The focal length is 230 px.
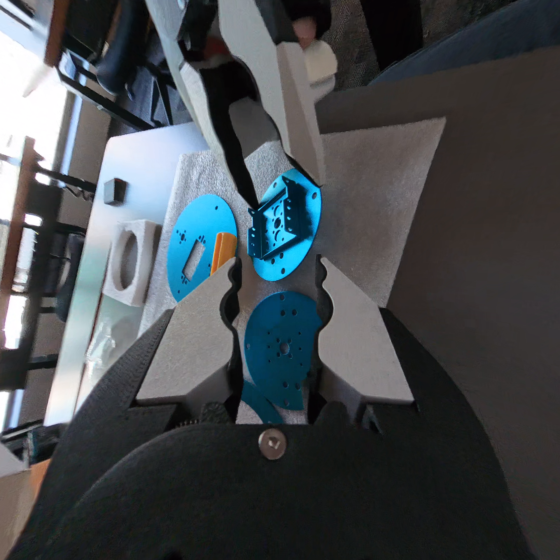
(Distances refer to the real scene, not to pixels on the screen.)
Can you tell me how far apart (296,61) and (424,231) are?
0.11m

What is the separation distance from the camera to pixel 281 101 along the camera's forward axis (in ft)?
0.38

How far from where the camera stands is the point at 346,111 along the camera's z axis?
163 mm

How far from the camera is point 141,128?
1.34 meters

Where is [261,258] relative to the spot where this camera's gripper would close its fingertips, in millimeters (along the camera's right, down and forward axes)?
(-13, -1, 21)

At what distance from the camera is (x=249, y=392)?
182 mm

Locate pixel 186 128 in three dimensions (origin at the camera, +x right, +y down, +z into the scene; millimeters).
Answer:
(-118, -191, 296)

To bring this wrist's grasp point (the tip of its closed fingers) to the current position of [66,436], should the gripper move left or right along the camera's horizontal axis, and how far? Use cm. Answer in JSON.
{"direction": "left", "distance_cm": 5.0}

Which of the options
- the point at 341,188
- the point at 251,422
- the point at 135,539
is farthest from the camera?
the point at 251,422

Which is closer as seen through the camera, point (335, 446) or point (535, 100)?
point (335, 446)

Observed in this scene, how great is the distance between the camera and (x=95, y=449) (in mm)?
53

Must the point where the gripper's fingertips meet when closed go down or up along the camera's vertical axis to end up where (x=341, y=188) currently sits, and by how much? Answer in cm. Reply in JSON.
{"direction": "up", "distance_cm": 4.7}

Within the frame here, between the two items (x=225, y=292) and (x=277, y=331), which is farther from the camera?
(x=277, y=331)

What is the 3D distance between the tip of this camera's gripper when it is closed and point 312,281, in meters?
0.03

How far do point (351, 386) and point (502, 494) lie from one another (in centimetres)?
3.3

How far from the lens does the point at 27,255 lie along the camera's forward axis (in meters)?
1.07

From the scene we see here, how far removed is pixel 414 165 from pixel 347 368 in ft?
0.40

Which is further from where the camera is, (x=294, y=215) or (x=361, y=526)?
(x=294, y=215)

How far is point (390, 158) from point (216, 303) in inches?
5.17

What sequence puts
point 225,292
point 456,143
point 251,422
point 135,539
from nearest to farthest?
point 135,539 → point 225,292 → point 456,143 → point 251,422

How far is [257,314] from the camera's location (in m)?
0.19

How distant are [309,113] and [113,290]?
36.5 cm

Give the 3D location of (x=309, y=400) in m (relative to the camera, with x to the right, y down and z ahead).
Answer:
(0.019, 0.077, 0.151)

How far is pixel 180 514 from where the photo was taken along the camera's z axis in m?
0.04

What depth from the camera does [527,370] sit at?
9.9 centimetres

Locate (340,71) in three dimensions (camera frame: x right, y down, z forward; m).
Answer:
(0.252, -0.876, 0.985)

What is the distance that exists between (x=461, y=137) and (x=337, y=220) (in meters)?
0.07
